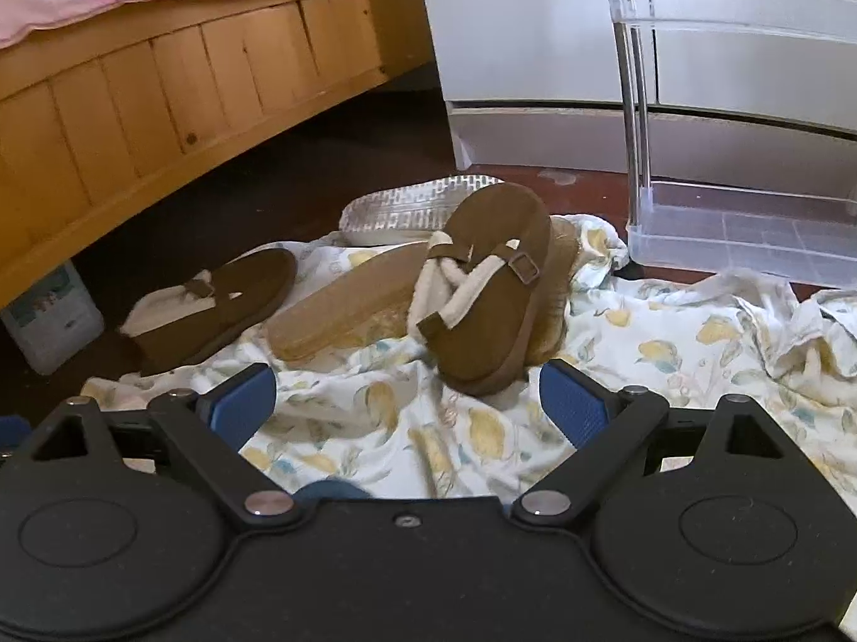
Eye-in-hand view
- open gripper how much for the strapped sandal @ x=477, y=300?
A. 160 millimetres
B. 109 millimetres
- B.
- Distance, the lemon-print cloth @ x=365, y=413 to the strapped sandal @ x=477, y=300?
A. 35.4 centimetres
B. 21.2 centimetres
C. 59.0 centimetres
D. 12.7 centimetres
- D.
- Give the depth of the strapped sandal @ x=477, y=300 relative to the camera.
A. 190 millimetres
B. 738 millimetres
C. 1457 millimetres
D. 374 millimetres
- D.
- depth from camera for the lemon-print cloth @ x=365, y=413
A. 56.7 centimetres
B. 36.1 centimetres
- B.
